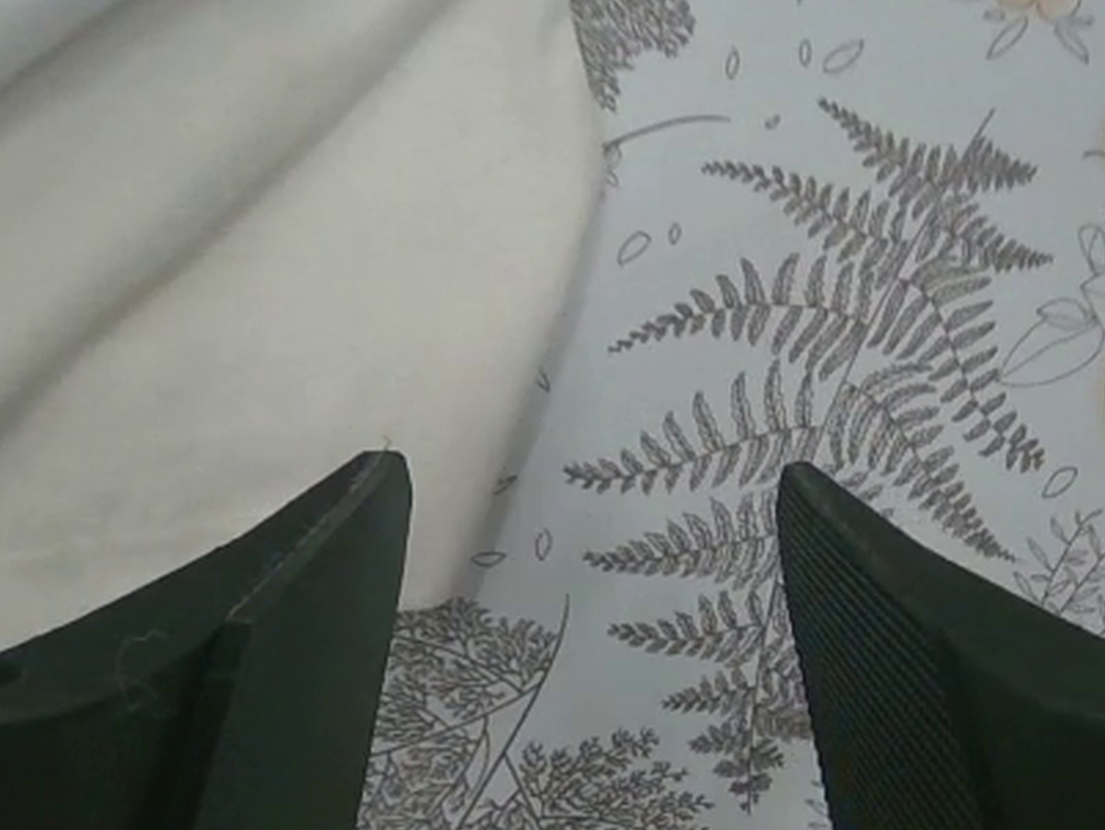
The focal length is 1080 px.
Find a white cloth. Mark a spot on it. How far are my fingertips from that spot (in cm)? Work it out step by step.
Where the fingertips would meet: pixel (584, 481), depth ~ 14.9 cm
White cloth: pixel (191, 270), depth ~ 22.6 cm
Forward = object depth - fingertip depth = 22.6 - 14.9 = 7.7 cm
Right of the fingertips ~ -8.3 cm
Down from the fingertips ~ -3.5 cm
Straight-line distance = sqrt(forward**2 + right**2 + down**2) = sqrt(7.7**2 + (-8.3)**2 + (-3.5)**2) = 11.9 cm
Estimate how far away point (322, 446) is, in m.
0.231
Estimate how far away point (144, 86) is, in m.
0.221
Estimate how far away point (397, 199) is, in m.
0.226
